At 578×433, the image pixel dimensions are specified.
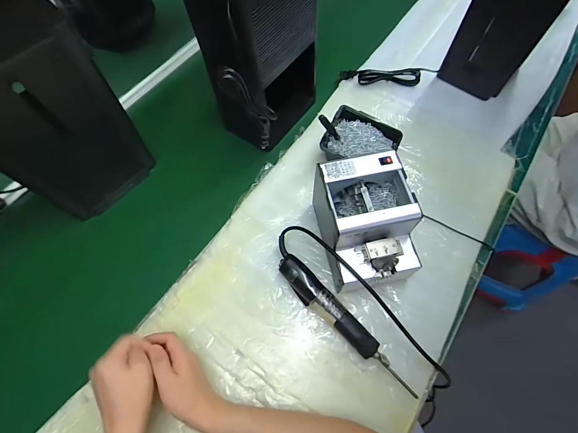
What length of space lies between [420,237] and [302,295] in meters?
0.241

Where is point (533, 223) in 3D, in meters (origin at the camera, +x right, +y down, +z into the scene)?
(0.626, 0.019, 0.794)

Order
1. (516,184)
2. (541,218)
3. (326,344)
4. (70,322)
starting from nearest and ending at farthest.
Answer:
(326,344) < (516,184) < (70,322) < (541,218)

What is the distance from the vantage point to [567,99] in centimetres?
92.8

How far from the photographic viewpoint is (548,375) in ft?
3.859

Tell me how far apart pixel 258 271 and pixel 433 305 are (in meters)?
0.304

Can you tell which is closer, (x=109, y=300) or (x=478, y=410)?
(x=109, y=300)

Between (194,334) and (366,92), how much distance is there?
63.9cm

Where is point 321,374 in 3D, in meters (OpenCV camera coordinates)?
(0.050, 0.244, 0.480)

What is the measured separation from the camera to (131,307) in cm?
75.0

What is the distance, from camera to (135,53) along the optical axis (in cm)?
92.3

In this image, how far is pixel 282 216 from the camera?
0.592m

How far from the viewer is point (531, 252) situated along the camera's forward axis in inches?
36.36

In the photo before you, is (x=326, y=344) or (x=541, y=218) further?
(x=541, y=218)

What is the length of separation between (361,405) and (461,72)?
72.8 cm

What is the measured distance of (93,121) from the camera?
0.482 metres

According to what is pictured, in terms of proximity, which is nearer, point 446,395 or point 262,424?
point 262,424

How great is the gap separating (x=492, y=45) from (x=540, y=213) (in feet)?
1.361

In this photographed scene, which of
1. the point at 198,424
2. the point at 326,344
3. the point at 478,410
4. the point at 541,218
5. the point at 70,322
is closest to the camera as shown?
the point at 198,424

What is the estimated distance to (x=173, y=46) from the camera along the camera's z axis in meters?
0.955

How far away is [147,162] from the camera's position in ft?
2.163

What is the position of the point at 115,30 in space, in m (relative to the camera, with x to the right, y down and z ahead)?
(-0.485, -0.519, 0.866)

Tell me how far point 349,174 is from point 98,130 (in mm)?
407
